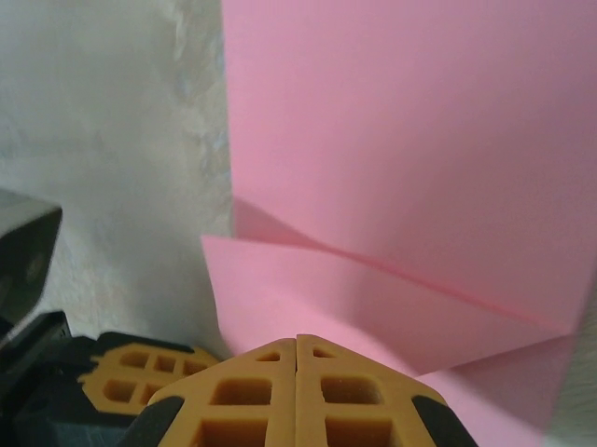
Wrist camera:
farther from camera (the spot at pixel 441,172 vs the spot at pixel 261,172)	the spot at pixel 261,172
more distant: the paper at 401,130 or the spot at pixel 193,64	the spot at pixel 193,64
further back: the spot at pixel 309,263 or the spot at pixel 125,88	the spot at pixel 125,88
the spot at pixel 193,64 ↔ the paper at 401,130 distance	0.081 m
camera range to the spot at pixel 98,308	0.257 m
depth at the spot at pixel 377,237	0.095 m
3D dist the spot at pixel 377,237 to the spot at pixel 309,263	0.026 m
